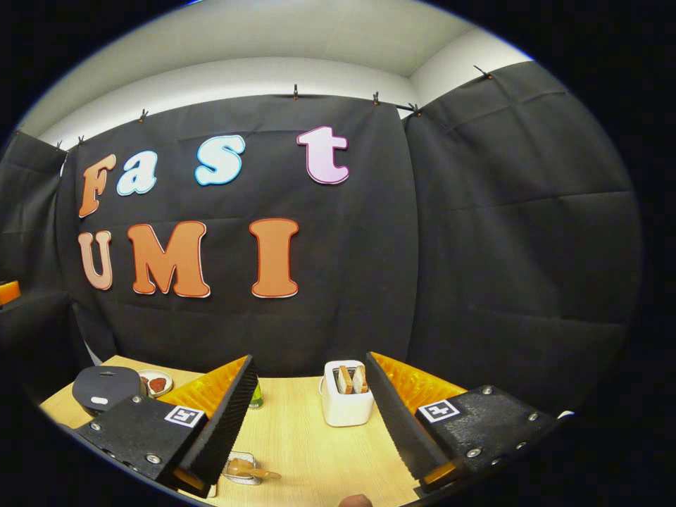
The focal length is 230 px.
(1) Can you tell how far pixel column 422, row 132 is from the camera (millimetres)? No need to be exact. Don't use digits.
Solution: Eight hundred twenty-eight millimetres
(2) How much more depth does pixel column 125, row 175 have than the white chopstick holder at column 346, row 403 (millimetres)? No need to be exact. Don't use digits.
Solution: One hundred sixty-seven millimetres
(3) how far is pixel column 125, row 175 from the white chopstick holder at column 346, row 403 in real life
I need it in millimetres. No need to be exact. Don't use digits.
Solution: One thousand two hundred thirty-six millimetres
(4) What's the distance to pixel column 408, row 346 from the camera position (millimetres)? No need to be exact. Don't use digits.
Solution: Eight hundred forty-nine millimetres
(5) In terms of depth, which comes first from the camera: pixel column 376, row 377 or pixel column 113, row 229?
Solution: Pixel column 376, row 377
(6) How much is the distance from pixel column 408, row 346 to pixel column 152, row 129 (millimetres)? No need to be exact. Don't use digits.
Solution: One thousand five hundred seventy-seven millimetres
